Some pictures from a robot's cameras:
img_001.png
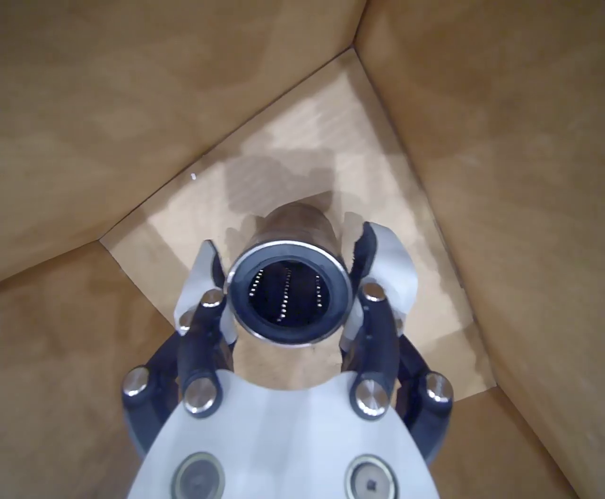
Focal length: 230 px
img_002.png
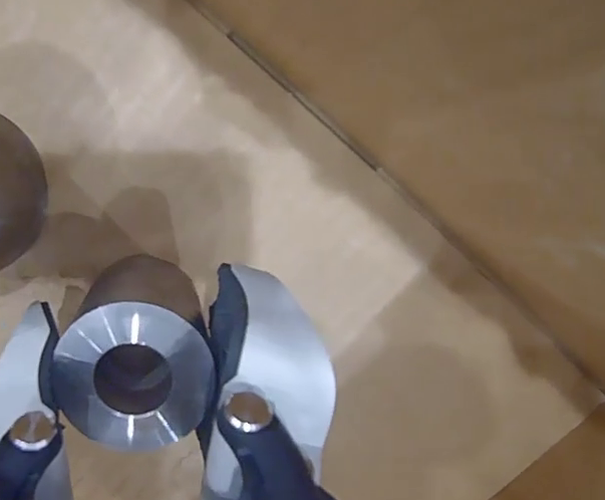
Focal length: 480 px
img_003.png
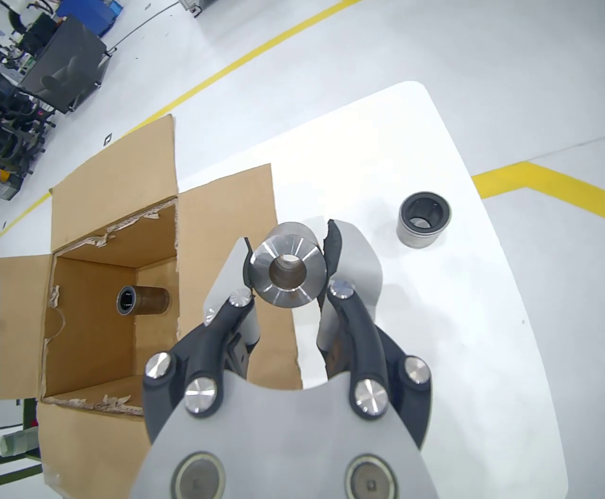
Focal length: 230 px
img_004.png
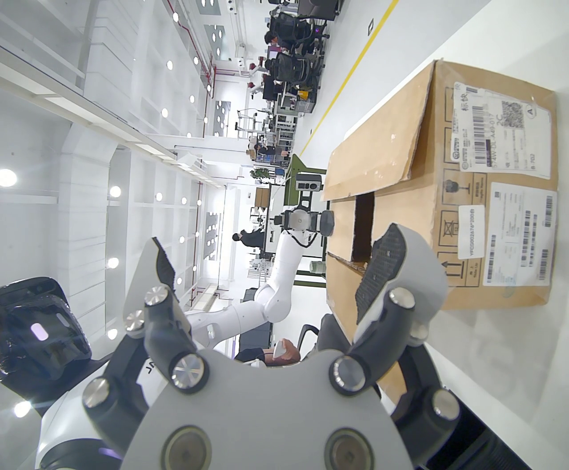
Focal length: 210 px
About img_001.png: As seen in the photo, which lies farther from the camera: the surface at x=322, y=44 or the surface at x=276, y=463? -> surface at x=322, y=44
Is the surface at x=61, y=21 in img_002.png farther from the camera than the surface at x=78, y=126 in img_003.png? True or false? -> false
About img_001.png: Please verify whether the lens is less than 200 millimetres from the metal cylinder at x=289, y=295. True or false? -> true
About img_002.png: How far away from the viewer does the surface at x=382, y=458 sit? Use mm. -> 172
